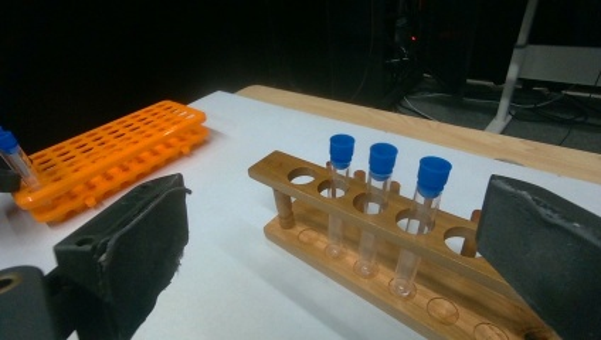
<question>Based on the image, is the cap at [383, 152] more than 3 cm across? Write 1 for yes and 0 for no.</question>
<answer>0</answer>
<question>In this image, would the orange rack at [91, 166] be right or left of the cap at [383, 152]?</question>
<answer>Left</answer>
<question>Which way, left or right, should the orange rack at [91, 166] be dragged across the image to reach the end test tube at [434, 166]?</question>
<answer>Right</answer>
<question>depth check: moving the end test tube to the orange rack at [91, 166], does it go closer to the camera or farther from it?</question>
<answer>Farther</answer>
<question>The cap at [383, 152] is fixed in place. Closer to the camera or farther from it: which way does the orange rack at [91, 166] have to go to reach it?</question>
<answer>Closer</answer>
